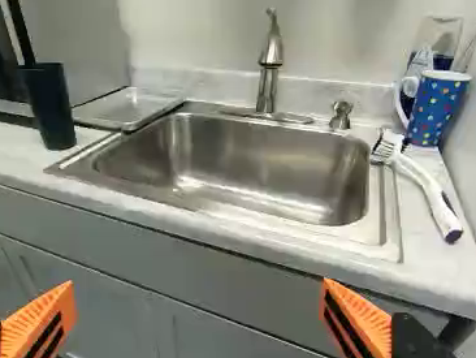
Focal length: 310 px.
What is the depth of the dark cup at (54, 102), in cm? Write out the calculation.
True size ~ 7.6 cm
Edges: (31, 108), (69, 99)
Size in pixels = sqrt((69 - 31)**2 + (108 - 99)**2) = 39 px
Distance from the camera = focal length * true size / size in pixels = 310 * 7.6 / 39 = 60.4 cm
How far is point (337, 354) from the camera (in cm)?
48.9
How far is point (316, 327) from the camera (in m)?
0.47
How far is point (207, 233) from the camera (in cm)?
46.3
